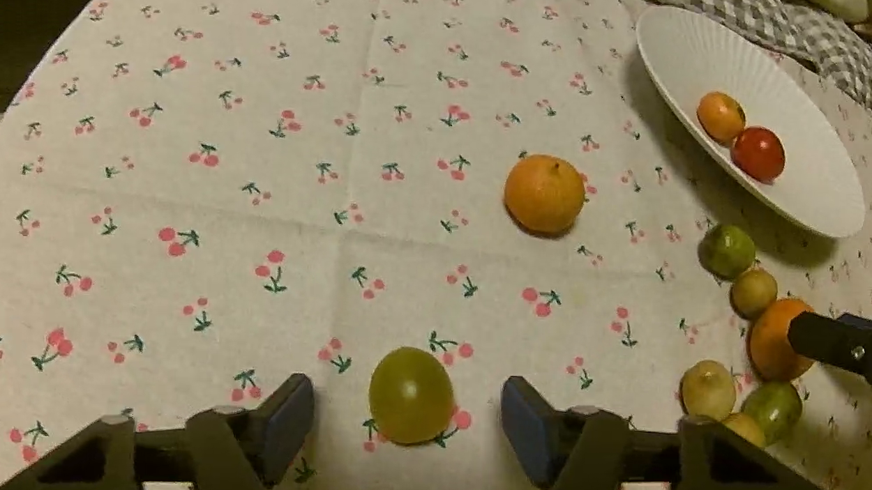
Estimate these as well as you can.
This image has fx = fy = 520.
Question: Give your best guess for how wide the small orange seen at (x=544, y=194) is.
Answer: roughly 3.7 centimeters

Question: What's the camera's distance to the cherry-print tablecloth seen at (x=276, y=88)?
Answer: roughly 24.5 centimeters

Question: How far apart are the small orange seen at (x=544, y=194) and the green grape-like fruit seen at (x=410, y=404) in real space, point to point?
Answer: roughly 11.5 centimeters

